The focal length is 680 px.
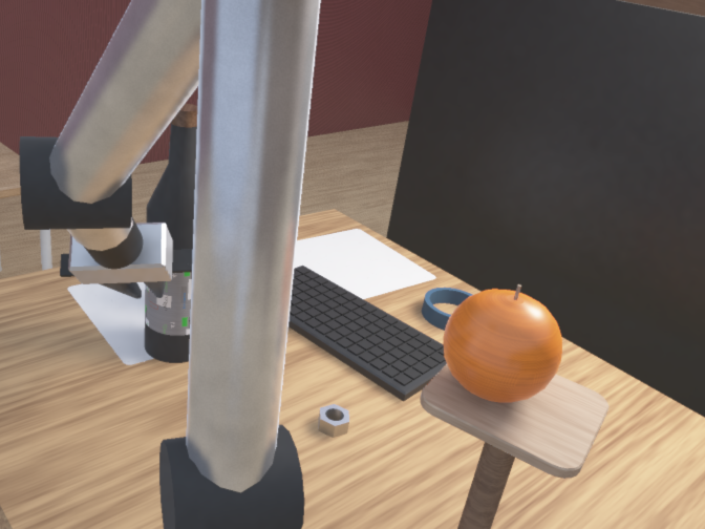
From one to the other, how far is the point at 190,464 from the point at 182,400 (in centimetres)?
40.7

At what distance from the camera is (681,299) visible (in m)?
1.056

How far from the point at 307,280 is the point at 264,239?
0.703 meters

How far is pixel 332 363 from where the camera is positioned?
855mm

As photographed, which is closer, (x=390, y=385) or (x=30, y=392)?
(x=30, y=392)

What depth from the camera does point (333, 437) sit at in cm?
73.2

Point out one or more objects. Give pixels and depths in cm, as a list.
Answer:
- keyboard [363,335]: 89.4 cm
- nut [334,420]: 75.8 cm

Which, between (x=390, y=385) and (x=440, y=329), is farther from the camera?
(x=440, y=329)

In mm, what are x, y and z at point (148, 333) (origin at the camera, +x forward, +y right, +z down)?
(798, -244, 82)

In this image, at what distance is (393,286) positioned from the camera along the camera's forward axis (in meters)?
1.067

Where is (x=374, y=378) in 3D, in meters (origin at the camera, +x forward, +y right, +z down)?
(0.829, 0.026, 0.139)

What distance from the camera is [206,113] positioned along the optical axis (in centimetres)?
28.8

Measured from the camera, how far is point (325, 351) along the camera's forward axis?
0.877m

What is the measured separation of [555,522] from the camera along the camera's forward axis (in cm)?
67.7

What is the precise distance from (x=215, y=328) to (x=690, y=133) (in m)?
0.899

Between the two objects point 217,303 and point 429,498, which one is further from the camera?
point 429,498

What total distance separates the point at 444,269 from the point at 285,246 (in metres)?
1.095

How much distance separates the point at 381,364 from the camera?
2.756 feet
